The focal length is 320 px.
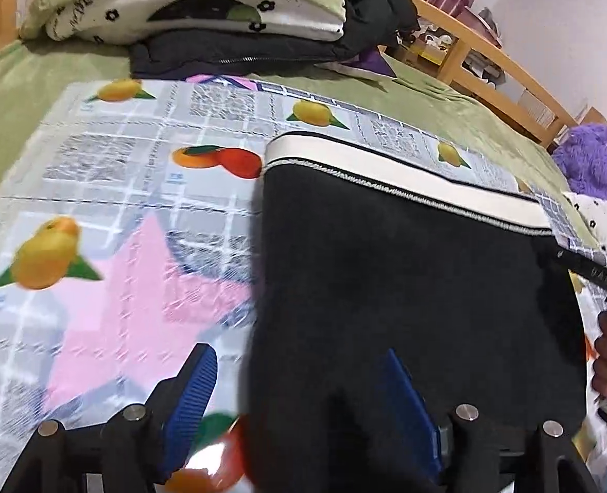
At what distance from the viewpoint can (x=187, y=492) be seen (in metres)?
0.113

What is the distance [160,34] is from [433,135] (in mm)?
504

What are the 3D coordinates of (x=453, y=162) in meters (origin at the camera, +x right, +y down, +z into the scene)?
(0.245, -0.141, 0.466)

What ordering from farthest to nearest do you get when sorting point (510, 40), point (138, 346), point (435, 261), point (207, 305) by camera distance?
point (510, 40) → point (435, 261) → point (207, 305) → point (138, 346)

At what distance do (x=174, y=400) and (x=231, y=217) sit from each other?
178 millimetres

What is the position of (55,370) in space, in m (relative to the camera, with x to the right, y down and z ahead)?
(-0.137, 0.065, 0.125)

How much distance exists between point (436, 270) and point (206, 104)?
11.89 inches

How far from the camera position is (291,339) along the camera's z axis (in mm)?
164

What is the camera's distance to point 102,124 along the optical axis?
26.0 cm

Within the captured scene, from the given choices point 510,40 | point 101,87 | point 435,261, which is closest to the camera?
point 435,261

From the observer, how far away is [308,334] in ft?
0.546

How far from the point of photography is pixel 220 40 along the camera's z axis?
0.402 m

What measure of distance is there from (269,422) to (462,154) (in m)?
0.541

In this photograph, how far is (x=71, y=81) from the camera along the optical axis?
30.8 centimetres

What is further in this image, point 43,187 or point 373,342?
point 43,187

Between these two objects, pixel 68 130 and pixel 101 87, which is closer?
pixel 68 130

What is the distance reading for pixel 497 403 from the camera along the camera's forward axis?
0.556 ft

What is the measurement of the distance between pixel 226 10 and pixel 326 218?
409mm

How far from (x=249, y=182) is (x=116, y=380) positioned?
0.192 meters

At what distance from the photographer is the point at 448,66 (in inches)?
34.85

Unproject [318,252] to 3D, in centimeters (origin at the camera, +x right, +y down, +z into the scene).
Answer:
(0.9, 0.4, 19.4)

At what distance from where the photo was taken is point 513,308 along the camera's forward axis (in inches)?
8.72
